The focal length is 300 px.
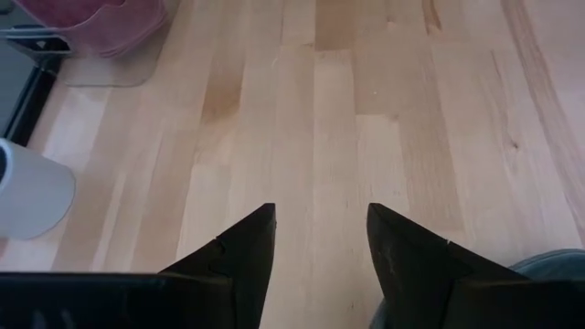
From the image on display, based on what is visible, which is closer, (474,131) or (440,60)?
(474,131)

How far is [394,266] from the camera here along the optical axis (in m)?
0.082

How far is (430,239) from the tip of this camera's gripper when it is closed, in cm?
4.2

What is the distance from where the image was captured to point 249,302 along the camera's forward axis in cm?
7.2

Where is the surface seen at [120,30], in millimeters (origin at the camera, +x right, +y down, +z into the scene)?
(-212, -167, 356)

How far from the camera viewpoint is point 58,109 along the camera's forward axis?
412mm

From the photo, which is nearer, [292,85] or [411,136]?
[411,136]

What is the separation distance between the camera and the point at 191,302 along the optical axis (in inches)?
1.61

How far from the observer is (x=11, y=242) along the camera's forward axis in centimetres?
34.0

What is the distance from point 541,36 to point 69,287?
47.5cm

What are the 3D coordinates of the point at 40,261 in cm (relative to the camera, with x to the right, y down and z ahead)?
(-28.4, 10.4, 32.7)

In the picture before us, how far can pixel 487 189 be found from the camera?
0.285 meters

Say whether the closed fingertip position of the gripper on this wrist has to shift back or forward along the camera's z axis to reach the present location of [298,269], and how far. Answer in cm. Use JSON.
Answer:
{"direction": "forward", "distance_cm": 17.3}

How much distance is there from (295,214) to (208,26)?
12.42 inches

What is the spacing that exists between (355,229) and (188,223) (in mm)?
175

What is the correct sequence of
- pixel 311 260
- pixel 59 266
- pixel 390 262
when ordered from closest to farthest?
pixel 390 262
pixel 311 260
pixel 59 266

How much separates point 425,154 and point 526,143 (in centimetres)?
10.1

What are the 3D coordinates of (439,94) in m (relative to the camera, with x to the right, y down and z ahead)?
(0.163, -0.084, 0.333)

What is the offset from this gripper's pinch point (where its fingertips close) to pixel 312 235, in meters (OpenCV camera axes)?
(0.007, 0.047, 0.184)

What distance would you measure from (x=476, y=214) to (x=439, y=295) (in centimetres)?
25.9

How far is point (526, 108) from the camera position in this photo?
1.023 ft

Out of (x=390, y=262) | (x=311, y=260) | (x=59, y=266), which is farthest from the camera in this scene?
(x=59, y=266)

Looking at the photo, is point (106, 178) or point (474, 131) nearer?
point (474, 131)

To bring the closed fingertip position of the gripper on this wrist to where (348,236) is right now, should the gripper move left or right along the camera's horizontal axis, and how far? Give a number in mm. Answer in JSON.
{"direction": "right", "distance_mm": 42}

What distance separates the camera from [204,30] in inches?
17.01

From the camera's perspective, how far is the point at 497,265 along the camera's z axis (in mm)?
63

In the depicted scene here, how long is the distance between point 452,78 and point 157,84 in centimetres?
37.6
